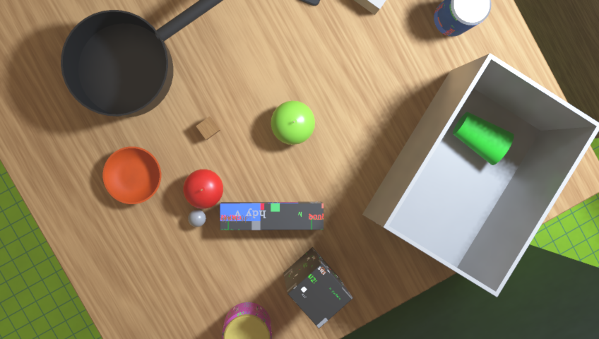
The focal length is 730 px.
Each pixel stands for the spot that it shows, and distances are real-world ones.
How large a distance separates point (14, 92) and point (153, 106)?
244 millimetres

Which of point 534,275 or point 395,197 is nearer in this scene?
point 395,197

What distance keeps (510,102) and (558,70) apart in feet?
2.09

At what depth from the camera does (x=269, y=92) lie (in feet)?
4.17

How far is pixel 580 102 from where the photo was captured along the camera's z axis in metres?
1.77

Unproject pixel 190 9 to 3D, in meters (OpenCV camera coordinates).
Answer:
(-0.174, -0.255, 1.157)

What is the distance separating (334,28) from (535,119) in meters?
0.38

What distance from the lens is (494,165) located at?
4.245ft

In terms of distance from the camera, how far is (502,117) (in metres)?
1.29

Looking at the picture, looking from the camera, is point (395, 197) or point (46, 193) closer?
point (395, 197)

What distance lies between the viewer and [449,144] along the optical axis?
1289 millimetres

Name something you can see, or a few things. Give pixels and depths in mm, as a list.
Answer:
- cup (483, 137): 1231 mm
- pot (122, 60): 1253 mm
- block (208, 128): 1239 mm
- bowl (131, 175): 1258 mm

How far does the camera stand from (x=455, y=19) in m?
1.18

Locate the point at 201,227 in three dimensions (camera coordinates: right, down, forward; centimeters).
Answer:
(-17.1, 10.1, 127.1)

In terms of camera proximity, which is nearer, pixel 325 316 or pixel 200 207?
pixel 325 316

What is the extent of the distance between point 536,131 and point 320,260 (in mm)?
479

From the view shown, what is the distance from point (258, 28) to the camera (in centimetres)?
126.9

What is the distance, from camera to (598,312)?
4.626 feet
